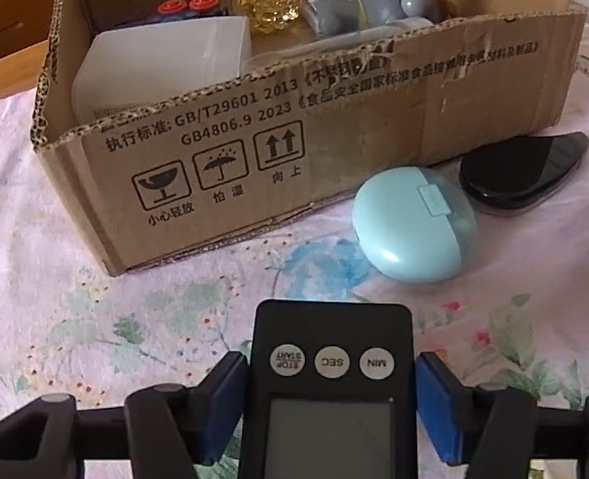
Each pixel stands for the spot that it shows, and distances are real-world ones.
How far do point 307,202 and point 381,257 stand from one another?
0.150ft

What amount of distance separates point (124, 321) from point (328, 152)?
10.9 centimetres

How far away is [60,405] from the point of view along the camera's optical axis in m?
0.089

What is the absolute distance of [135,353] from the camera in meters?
0.193

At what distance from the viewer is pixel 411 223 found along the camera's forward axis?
0.200 m

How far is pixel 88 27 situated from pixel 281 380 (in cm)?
32.6

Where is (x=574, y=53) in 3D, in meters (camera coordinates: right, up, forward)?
(0.138, 0.094, 0.219)

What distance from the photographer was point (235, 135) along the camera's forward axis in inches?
7.37

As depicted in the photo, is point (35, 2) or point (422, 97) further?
point (35, 2)

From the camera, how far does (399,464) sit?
125 mm

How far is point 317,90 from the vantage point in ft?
0.612

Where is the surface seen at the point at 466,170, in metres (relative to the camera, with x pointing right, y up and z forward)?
(0.080, 0.033, 0.232)

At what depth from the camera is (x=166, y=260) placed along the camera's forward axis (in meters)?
0.219

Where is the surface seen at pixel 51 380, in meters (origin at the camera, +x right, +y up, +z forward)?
(-0.099, -0.056, 0.187)

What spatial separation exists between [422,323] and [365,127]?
0.082 meters

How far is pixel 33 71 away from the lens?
1.175 feet

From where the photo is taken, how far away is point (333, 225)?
0.229 m

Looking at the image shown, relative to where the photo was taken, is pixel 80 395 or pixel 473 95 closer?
pixel 80 395

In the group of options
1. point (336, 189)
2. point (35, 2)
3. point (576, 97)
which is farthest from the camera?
point (35, 2)

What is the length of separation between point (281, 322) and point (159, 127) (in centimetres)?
7.8

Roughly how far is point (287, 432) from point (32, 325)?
5.33 inches

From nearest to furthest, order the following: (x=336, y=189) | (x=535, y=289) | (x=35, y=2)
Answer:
(x=535, y=289) < (x=336, y=189) < (x=35, y=2)

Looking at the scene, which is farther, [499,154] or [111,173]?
[499,154]
